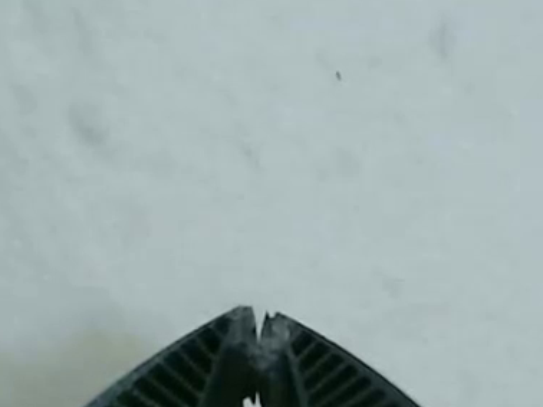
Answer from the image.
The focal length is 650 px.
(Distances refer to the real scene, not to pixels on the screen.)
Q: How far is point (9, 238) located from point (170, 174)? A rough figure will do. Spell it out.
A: five centimetres
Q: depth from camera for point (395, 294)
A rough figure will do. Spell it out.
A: twenty-two centimetres
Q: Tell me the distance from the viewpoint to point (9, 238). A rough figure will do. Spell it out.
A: twenty-one centimetres
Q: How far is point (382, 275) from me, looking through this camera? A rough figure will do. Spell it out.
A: twenty-two centimetres
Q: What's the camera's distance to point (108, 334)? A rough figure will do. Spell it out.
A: twenty centimetres
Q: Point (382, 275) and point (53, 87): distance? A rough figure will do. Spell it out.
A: thirteen centimetres
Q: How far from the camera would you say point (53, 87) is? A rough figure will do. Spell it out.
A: twenty-two centimetres
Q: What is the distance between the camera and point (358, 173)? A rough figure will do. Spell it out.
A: twenty-three centimetres
